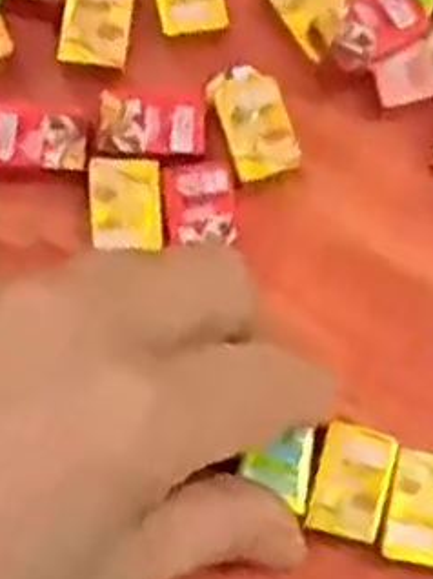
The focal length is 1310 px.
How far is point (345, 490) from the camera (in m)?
0.296
